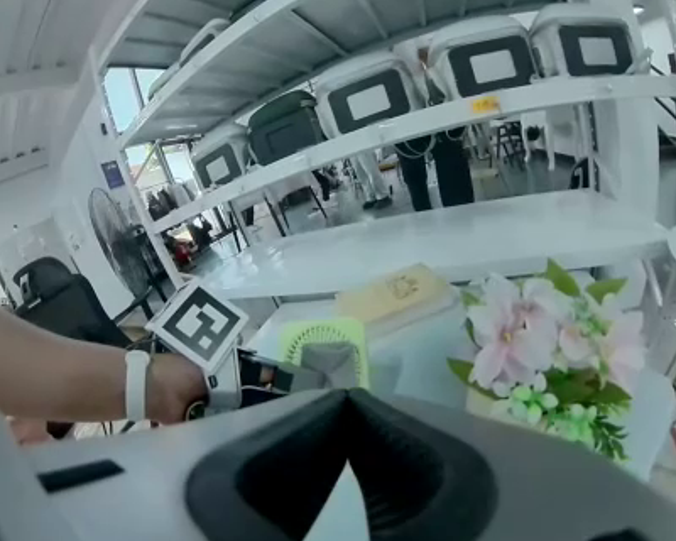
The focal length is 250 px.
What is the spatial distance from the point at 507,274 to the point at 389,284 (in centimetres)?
34.2

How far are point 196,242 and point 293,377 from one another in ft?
16.315

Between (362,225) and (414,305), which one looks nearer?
(414,305)

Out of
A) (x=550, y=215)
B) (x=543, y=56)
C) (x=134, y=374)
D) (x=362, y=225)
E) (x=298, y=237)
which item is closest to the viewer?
(x=134, y=374)

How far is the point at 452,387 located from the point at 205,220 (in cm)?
528.5

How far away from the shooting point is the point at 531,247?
0.602 m

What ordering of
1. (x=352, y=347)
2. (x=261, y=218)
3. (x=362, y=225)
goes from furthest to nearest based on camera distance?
1. (x=261, y=218)
2. (x=362, y=225)
3. (x=352, y=347)

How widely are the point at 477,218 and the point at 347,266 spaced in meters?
0.551

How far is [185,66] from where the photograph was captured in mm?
608

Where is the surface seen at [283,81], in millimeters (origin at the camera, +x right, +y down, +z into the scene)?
(-281, -932, 1075)

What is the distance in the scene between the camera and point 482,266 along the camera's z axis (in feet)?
2.029

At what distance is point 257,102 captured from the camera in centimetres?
118.2

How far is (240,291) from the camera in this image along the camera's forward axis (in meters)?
1.027

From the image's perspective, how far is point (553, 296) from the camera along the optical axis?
0.547ft

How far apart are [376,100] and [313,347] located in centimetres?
73.8

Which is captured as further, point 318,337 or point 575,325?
point 318,337

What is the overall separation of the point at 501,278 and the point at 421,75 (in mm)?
818

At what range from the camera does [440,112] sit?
0.486 meters

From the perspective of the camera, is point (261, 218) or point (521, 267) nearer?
point (521, 267)

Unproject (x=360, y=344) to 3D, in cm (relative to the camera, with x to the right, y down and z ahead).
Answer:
(2.9, 9.5, 32.3)

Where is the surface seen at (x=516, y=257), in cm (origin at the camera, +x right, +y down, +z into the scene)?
(46.5, -3.1, 58.1)

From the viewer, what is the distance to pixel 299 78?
1.056 metres

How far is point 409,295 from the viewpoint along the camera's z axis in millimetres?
493
